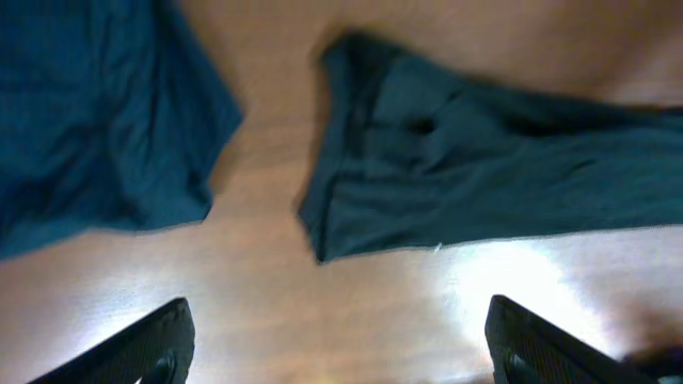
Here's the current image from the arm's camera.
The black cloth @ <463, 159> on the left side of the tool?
No
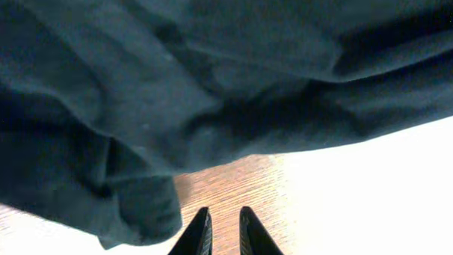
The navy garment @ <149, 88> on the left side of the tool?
Yes
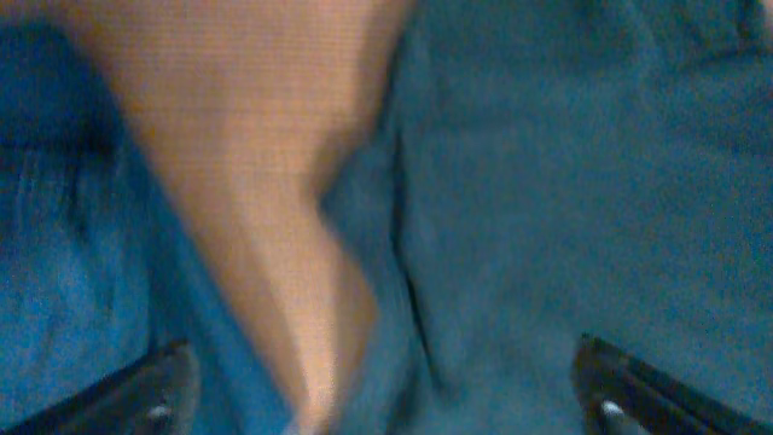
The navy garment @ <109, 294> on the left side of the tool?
Yes
